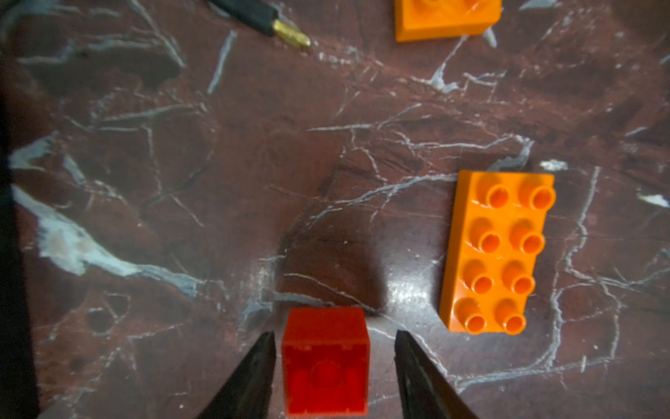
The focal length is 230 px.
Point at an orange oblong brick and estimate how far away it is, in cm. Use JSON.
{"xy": [503, 203], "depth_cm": 8.5}
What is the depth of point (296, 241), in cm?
10.0
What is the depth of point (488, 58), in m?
0.087
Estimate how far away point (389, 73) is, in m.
0.087
